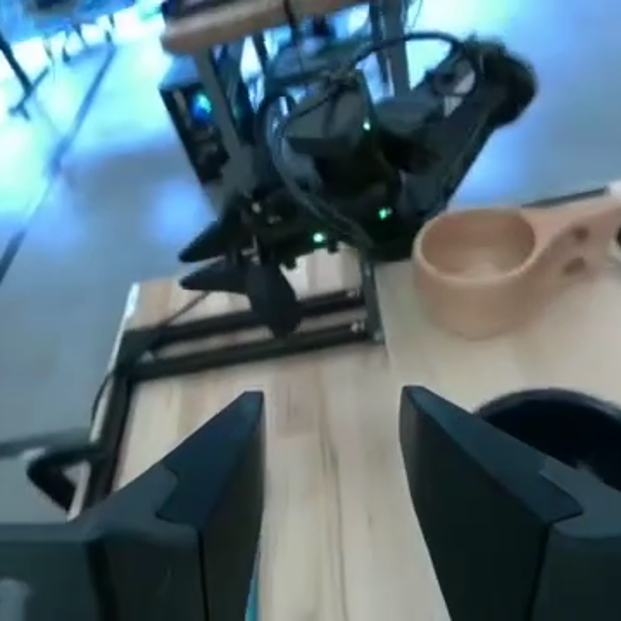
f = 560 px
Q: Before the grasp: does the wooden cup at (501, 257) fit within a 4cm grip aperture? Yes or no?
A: No.
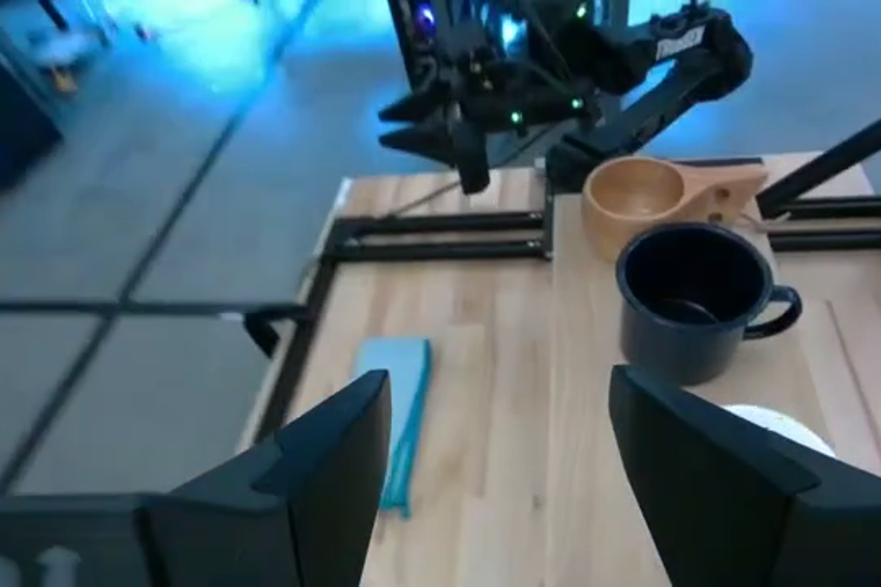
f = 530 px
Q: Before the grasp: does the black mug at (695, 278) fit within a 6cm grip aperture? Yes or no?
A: No.
